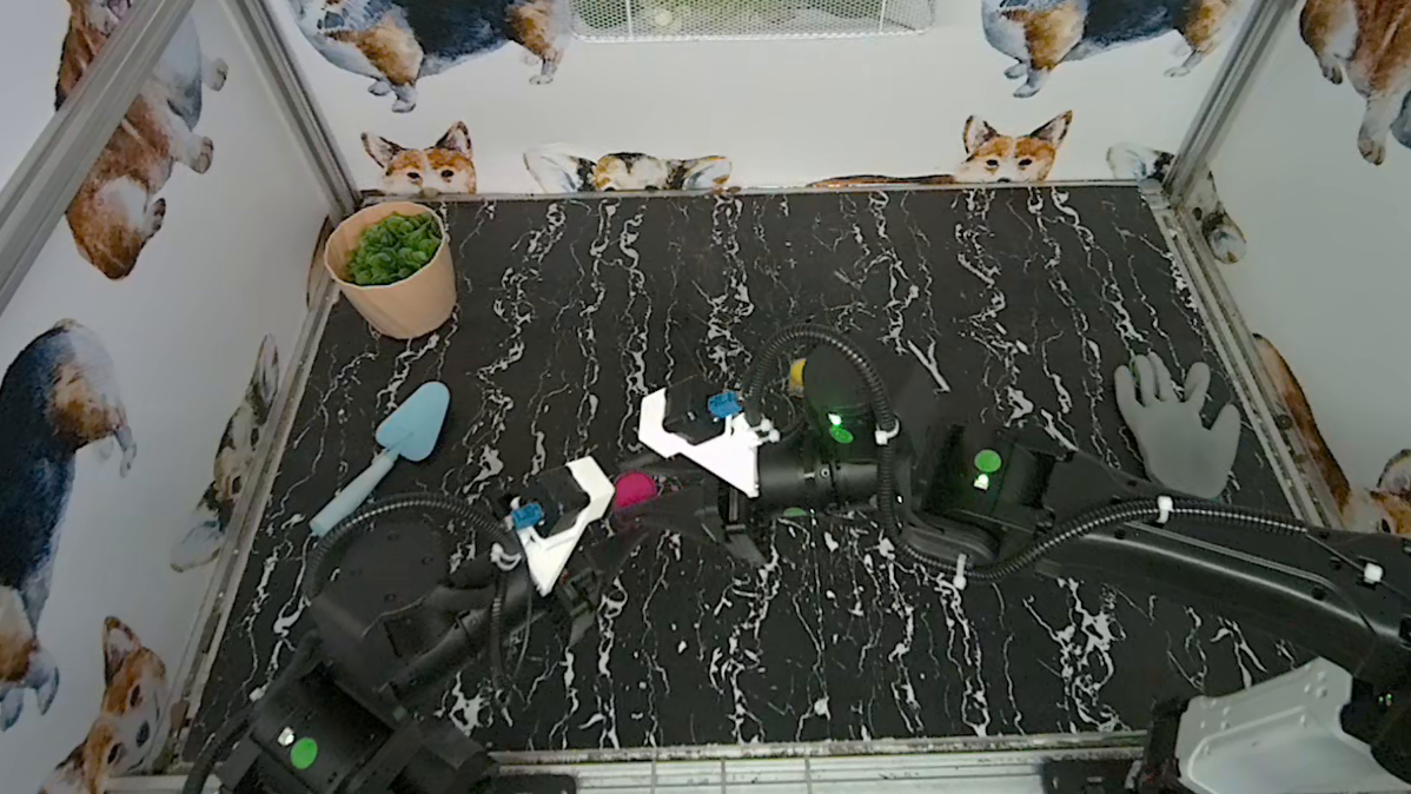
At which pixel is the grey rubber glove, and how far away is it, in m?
(1174, 436), 0.979 m
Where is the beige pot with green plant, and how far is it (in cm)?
(390, 264), 101.2 cm
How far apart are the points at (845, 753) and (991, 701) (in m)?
0.143
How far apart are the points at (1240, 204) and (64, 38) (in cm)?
133.9
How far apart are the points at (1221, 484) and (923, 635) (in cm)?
37.5
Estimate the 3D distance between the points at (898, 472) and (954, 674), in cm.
42.8
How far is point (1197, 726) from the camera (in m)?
0.646
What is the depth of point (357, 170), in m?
1.236
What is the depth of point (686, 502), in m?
0.573
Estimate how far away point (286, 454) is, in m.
0.993
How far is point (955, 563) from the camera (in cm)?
51.5
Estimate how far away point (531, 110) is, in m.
1.167
